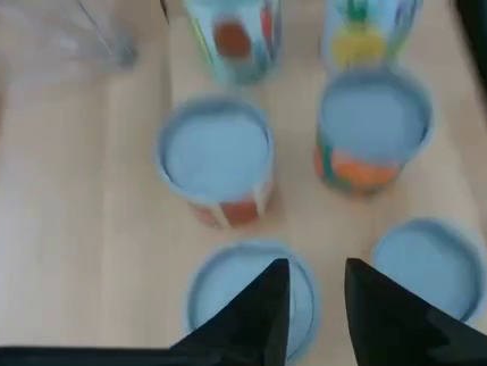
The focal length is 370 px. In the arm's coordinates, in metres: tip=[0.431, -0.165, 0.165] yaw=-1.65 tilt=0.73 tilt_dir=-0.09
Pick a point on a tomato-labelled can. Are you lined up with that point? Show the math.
Tomato-labelled can: at (236, 24)
Going straight down, the gripper lands at: (303, 301)
Offset right in the image ≈ -0.037 m
Offset up in the image ≈ 0.160 m
Image right, in the arm's axes = (cos(yaw), sin(yaw)) = (cos(-1.65), sin(-1.65)) = (-0.079, -0.997)
Image up, in the arm's axes = (-sin(yaw), cos(yaw)) = (0.997, -0.079)
Move = offset right × image right + offset up × image up = -0.037 × (-0.079, -0.997) + 0.160 × (0.997, -0.079) = (0.162, 0.024) m
Target = tip + move = (0.431, -0.165) + (0.162, 0.024) = (0.593, -0.141) m
Length of the move = √(0.162² + 0.024²) = 0.164 m
Lined up (within 0.02 m)? 0.164 ≥ 0.02, so no
